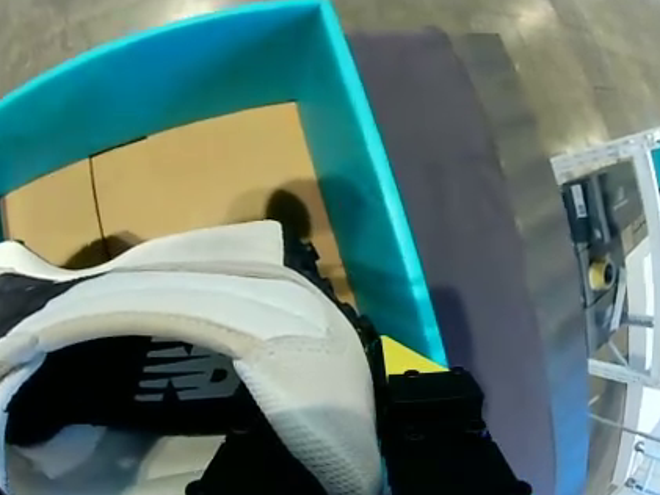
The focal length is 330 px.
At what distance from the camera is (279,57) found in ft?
0.674

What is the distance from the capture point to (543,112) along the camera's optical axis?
4.323ft

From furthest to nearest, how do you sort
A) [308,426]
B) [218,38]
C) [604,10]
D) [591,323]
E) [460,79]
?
[604,10]
[591,323]
[460,79]
[218,38]
[308,426]

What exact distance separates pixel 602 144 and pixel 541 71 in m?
1.034

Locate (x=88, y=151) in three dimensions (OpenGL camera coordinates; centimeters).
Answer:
(-22.5, 8.1, -23.5)

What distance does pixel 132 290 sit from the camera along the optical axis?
7.6 centimetres

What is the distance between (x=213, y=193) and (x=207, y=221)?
25mm

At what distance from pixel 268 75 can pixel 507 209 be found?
0.294 m

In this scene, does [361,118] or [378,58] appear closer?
[361,118]

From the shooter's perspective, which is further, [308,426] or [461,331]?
[461,331]

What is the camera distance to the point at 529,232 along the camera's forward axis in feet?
1.156

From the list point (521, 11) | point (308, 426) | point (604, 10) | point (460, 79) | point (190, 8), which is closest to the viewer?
point (308, 426)

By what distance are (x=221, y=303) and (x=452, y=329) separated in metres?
0.303

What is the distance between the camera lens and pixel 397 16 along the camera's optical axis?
1.151 meters

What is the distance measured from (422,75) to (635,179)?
110.7 cm

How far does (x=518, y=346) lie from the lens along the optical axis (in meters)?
0.349

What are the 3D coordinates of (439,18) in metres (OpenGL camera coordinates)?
(0.491, 1.059, -1.194)

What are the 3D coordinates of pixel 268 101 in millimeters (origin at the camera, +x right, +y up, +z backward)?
(-57, 130, -272)

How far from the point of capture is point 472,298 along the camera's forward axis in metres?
0.333

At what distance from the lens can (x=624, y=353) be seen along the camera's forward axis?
1480 mm

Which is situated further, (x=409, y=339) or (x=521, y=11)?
(x=521, y=11)

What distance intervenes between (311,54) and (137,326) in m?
0.199

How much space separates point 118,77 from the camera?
15.8 centimetres
